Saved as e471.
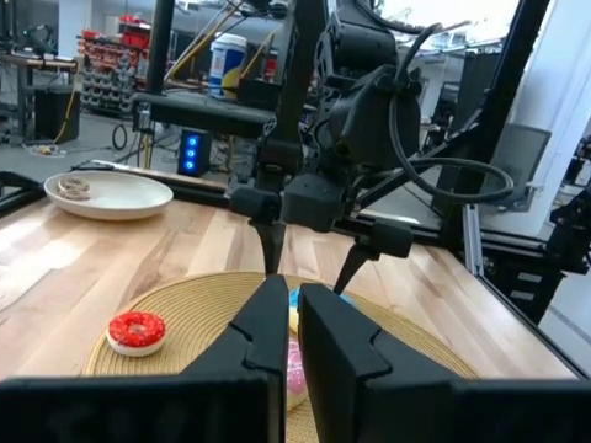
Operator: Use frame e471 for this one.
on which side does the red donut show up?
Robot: Left.
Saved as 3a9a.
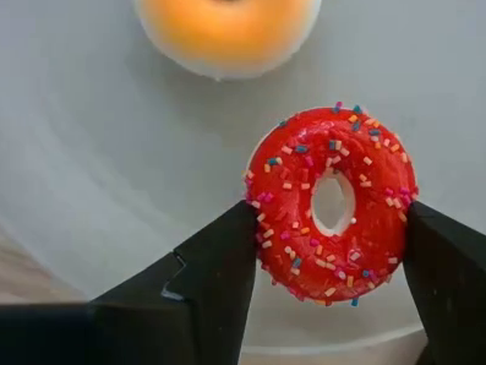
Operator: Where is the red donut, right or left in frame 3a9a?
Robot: Right.
